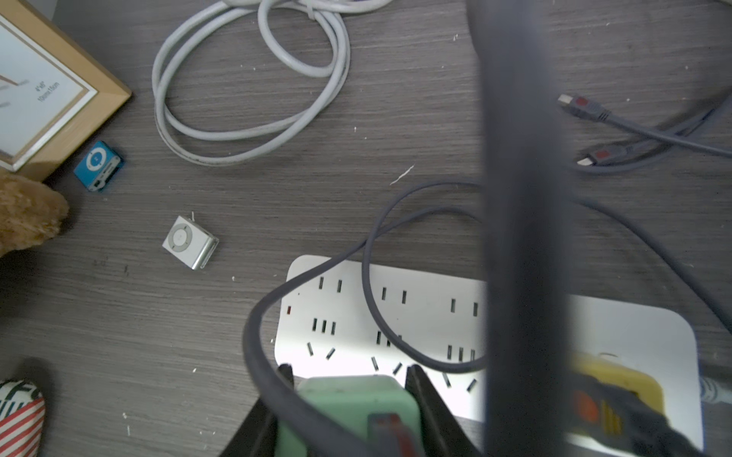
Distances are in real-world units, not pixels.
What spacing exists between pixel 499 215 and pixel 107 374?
0.332 m

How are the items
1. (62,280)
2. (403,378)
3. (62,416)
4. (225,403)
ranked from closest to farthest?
(403,378)
(225,403)
(62,416)
(62,280)

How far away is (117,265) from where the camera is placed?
229 mm

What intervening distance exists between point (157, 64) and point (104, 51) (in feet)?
0.308

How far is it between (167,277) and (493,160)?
0.911 ft

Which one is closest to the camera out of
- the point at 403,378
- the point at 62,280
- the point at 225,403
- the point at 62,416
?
the point at 403,378

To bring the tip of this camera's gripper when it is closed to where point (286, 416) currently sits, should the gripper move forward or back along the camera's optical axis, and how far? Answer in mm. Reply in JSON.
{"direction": "back", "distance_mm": 29}

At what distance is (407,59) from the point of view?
0.218 meters

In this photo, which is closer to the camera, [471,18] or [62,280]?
[471,18]

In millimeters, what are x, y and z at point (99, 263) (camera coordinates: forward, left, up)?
(233, 230, -28)

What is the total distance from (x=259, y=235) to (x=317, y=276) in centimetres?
7.2

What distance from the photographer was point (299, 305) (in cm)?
16.8

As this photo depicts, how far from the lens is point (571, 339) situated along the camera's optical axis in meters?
0.143

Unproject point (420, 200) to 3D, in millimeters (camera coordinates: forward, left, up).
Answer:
(195, -52, 22)

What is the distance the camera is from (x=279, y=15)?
24.6cm

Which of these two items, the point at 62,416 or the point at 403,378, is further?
the point at 62,416

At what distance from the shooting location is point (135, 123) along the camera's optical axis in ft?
0.835

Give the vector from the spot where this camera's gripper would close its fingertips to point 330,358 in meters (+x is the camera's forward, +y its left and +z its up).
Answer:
(0.063, 0.014, -0.023)

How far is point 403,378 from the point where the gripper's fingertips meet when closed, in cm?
6.5

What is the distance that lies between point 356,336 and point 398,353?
26 mm

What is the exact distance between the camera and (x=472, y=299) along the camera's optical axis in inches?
5.95

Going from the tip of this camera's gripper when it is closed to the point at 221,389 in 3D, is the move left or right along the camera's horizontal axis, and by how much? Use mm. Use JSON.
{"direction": "left", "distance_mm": 100}

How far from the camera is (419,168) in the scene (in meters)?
0.199

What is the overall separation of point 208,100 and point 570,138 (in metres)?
0.305

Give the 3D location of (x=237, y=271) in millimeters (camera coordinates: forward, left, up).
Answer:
(209, 94, -31)

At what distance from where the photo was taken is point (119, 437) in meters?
0.201
